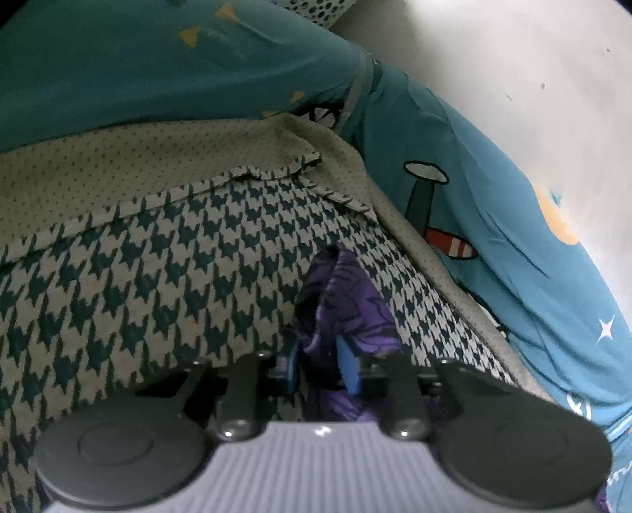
**Which has the larger depth value, the houndstooth bed cover seen at column 158, row 276 or the dotted olive cloth seen at column 138, row 158? Reply in plain English.**
Probably the dotted olive cloth.

**What's the straight distance from the spot at pixel column 219, row 42 over to the spot at pixel column 288, row 123? Round it. Reply in plain English.**
That's roughly 14 cm.

**Give the depth of the spot at pixel column 142, row 117 relative to the camera. Round it. Reply in plain English.**
Its depth is about 18 cm.

**camera to the spot at pixel column 530, row 72 distance pls
Round it. Reply in plain English.**
The spot at pixel column 530, row 72 sits about 28 cm away.

**The spot at pixel column 443, row 87 — depth? Round it. Reply in plain English.**
Looks like 37 cm.

